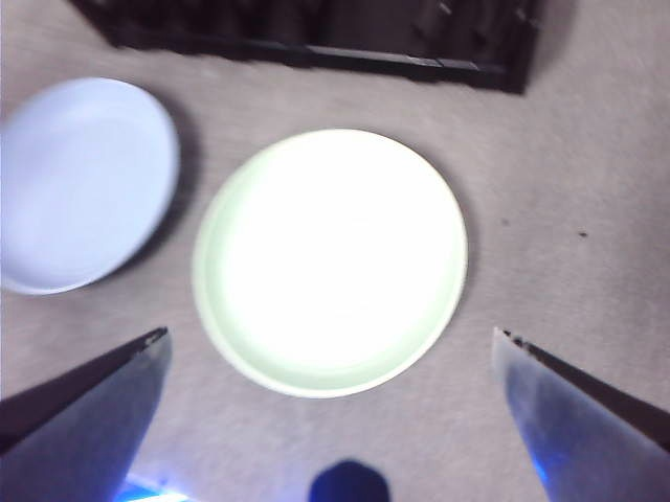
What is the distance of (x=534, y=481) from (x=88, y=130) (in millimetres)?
465

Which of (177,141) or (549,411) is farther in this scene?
(177,141)

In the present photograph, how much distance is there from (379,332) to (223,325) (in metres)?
0.12

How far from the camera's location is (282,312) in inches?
14.19

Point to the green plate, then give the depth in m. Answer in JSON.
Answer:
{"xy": [330, 263], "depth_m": 0.364}

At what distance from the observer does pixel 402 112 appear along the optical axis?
38.9cm

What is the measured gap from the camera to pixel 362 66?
15.77 inches

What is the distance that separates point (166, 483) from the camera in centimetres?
34.3

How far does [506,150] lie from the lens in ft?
1.19

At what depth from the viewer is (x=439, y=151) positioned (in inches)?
14.67

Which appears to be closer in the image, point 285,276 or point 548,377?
point 548,377

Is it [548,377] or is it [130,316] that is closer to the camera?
[548,377]

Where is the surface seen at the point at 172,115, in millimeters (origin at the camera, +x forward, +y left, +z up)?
(434, 157, 123)

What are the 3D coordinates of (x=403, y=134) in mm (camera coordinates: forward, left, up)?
(383, -49, 94)

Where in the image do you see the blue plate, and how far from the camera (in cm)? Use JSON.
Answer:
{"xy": [79, 184], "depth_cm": 42.8}

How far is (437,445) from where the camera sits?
31.5cm

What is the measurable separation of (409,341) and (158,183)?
25.5 cm

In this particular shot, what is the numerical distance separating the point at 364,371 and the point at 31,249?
1.026 ft

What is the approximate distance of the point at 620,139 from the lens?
0.34 meters
